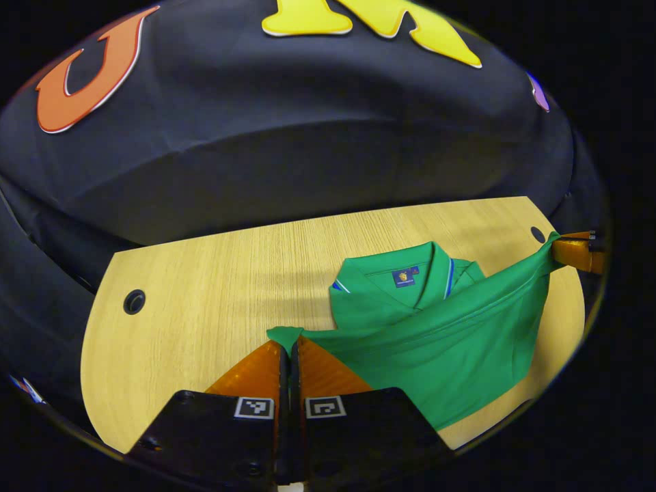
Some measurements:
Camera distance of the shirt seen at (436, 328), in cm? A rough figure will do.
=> 21 cm
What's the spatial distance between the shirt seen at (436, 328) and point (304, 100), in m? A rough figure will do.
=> 0.33 m
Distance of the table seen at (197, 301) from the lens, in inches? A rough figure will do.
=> 10 in
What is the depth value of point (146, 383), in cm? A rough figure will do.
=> 15 cm
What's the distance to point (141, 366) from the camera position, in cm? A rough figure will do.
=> 17 cm
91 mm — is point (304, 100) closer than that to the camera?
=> no
